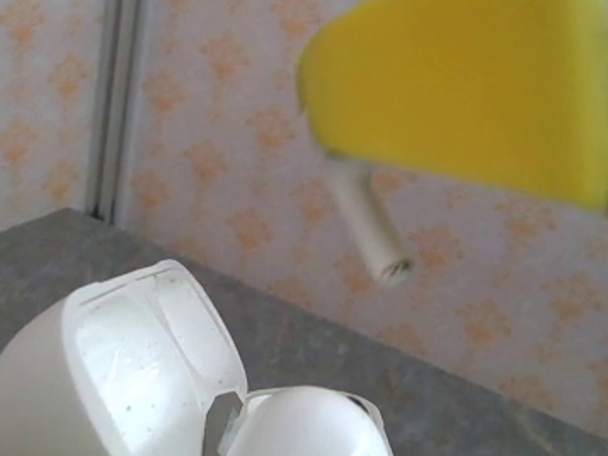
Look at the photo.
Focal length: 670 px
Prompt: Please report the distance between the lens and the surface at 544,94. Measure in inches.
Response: 2.8

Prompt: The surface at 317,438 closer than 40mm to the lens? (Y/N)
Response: N

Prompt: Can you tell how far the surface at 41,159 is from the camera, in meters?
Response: 0.739

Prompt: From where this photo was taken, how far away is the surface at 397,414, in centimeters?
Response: 58.4

